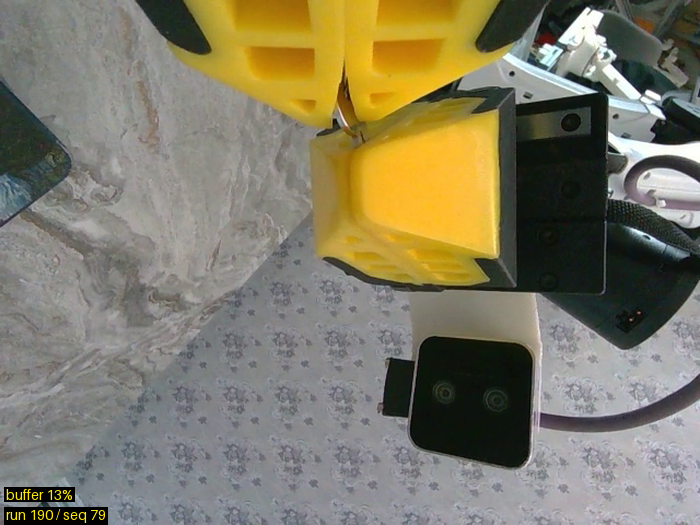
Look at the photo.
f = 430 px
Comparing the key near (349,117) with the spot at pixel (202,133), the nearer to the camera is the key near (349,117).
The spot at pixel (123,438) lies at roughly 0.690m from the camera.
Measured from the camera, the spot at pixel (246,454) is 0.654m away.
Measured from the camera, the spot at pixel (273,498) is 0.628m away.
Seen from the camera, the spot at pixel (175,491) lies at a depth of 0.651m.
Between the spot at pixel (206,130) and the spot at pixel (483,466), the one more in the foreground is the spot at pixel (206,130).
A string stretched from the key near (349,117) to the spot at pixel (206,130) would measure 0.376m.
